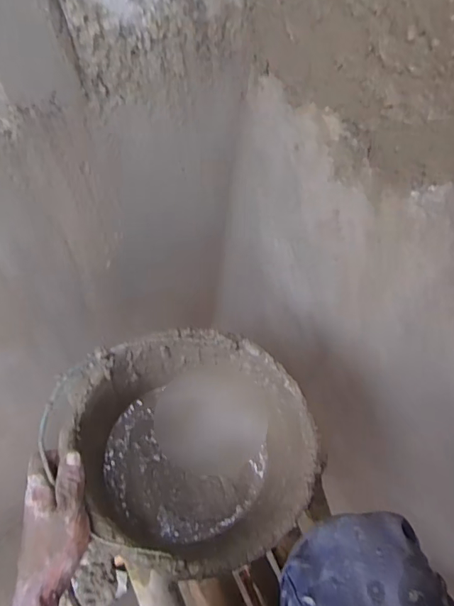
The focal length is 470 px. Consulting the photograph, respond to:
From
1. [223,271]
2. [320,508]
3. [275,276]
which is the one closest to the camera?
[320,508]

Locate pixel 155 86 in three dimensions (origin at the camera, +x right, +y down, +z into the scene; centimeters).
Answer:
(-10.2, -30.9, 67.0)

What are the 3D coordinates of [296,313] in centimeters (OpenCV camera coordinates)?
(15.6, 2.5, 106.3)

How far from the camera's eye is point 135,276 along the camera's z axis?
102.9cm

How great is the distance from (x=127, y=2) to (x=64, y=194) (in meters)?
0.281

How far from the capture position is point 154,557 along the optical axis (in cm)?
49.1

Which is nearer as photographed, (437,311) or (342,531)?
(342,531)

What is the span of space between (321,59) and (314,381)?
2.426 ft

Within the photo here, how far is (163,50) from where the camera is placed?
640 millimetres

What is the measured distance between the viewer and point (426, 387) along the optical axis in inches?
32.54

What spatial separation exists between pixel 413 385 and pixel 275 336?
41.4cm

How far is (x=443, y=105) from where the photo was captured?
50.6 cm

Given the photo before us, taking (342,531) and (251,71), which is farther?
(251,71)

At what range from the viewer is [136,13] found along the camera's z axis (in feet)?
1.950

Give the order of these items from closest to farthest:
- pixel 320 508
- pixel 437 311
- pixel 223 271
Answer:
pixel 437 311 < pixel 320 508 < pixel 223 271

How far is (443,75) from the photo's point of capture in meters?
0.486

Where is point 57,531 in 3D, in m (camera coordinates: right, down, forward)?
(-0.164, 0.221, 0.455)

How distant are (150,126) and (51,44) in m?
0.202

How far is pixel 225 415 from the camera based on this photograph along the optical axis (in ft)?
2.252

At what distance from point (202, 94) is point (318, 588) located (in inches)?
26.23

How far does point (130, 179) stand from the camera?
30.85 inches

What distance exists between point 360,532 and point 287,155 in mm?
581

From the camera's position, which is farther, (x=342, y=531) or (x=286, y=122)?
(x=286, y=122)
